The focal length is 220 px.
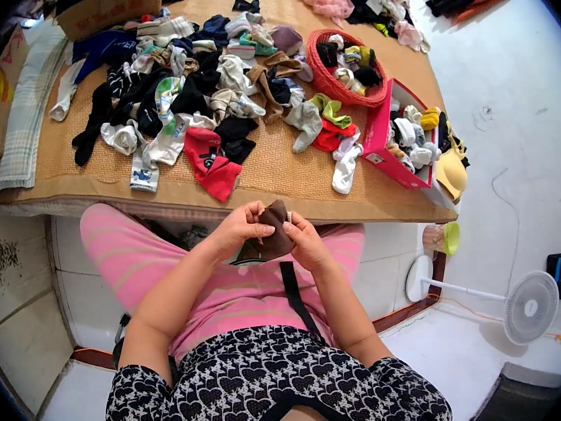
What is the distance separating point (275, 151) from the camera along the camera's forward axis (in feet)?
1.655

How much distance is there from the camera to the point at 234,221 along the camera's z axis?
1.175 ft

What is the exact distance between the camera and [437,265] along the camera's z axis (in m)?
1.363

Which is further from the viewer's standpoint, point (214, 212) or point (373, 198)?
point (373, 198)

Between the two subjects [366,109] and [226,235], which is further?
[366,109]

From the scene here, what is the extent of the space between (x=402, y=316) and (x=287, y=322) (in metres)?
1.372

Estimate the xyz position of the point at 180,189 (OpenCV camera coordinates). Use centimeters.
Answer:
(-21.3, -4.4, 42.7)

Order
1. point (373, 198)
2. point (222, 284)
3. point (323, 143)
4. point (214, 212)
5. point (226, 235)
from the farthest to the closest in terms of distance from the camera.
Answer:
1. point (373, 198)
2. point (323, 143)
3. point (214, 212)
4. point (222, 284)
5. point (226, 235)

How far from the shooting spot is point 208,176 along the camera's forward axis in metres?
0.423

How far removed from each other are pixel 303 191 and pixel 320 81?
29.8 cm

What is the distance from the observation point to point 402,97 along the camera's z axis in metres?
0.601

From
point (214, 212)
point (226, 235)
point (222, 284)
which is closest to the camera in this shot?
point (226, 235)

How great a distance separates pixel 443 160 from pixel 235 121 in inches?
26.72

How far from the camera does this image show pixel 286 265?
49.3 centimetres

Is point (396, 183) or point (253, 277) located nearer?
point (253, 277)

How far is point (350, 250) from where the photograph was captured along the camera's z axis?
590 millimetres

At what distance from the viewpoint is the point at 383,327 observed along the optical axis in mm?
1152

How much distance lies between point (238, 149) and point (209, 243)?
0.213 meters

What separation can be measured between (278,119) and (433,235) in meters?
1.425

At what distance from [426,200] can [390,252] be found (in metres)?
0.639

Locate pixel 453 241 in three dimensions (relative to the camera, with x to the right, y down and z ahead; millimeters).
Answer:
(1263, 228, 1190)

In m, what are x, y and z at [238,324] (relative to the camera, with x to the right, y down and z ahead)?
(-0.074, 0.202, 0.339)

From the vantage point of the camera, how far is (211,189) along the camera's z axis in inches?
17.05
